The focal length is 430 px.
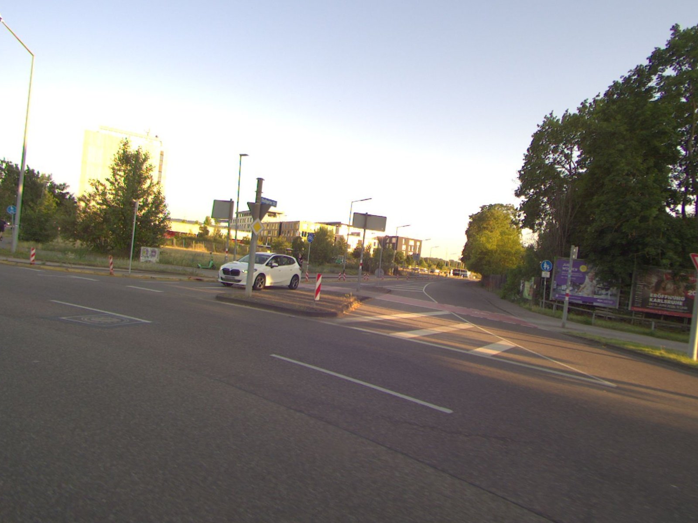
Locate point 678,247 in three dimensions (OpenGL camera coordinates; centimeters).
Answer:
(1785, 74, -2256)

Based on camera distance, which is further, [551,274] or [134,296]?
[551,274]

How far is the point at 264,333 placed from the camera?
8.60 m

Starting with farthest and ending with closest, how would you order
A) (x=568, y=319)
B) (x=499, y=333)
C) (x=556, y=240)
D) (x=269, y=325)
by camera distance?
(x=556, y=240), (x=568, y=319), (x=499, y=333), (x=269, y=325)

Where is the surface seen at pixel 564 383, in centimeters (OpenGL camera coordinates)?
(376, -204, -728)

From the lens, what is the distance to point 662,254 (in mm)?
23639

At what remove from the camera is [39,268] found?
1730 cm

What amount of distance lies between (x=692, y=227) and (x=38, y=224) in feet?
145

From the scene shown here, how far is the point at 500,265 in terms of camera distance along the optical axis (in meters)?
62.0

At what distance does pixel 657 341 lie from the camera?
55.9ft

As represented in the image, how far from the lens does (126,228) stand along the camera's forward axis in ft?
97.2

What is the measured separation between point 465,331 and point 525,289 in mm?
20877

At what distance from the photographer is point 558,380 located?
7374 millimetres

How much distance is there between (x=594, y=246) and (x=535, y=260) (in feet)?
23.5

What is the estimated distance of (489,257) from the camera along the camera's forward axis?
61031mm

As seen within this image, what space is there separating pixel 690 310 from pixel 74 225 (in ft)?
128

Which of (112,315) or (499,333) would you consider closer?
(112,315)

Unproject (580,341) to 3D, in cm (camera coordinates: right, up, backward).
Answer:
(820, -270, -1480)

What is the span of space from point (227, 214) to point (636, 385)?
75.7ft

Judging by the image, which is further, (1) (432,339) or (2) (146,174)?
(2) (146,174)

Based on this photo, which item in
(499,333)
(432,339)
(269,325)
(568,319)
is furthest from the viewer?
(568,319)

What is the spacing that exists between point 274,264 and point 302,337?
10.6m

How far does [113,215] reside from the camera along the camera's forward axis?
28581 millimetres
